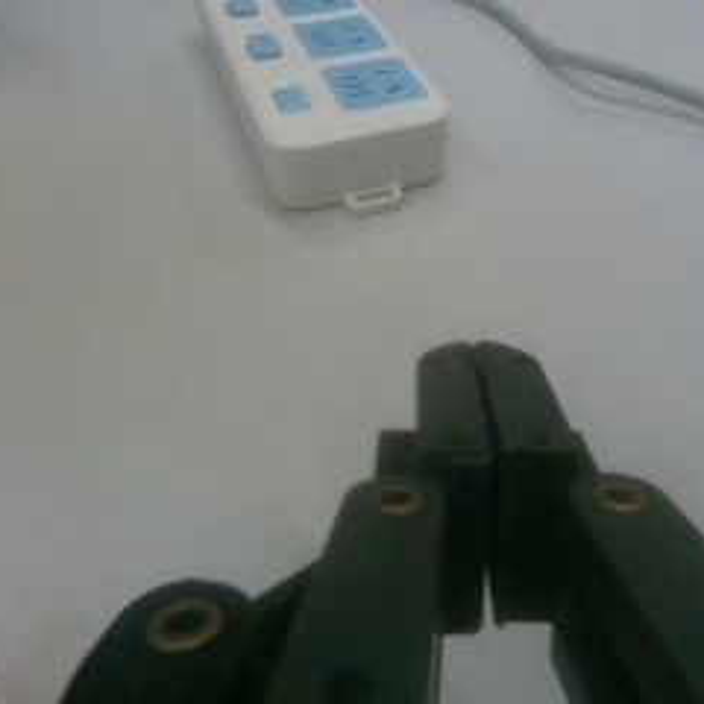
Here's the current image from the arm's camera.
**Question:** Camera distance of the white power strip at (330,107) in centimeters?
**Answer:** 23.5 centimetres

